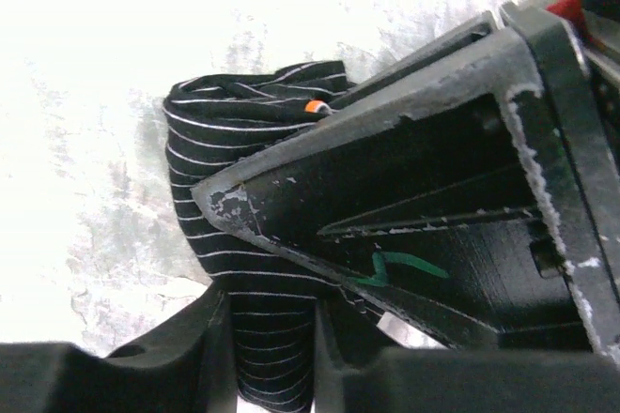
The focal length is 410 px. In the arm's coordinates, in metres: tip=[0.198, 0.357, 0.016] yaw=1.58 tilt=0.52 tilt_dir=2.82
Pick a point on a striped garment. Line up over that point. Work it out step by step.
Striped garment: at (233, 113)
Going straight down, the gripper lands at: (279, 274)
Error right in the picture ≈ -0.014 m
Error up in the picture ≈ 0.061 m
Picture right, in the arm's axes = (cos(yaw), sin(yaw)) = (cos(1.58), sin(1.58)) = (-0.009, 1.000)
Picture up, in the arm's axes = (-sin(yaw), cos(yaw)) = (-1.000, -0.009)
Move = error right * picture right + error up * picture up = -0.014 * (-0.009, 1.000) + 0.061 * (-1.000, -0.009) = (-0.061, -0.015) m
Target = tip + move = (0.198, 0.357) + (-0.061, -0.015) = (0.137, 0.342) m
Distance to move = sqrt((-0.061)^2 + (-0.015)^2) = 0.063 m
Lined up before the move (within 0.02 m)? 0.063 >= 0.02, so no
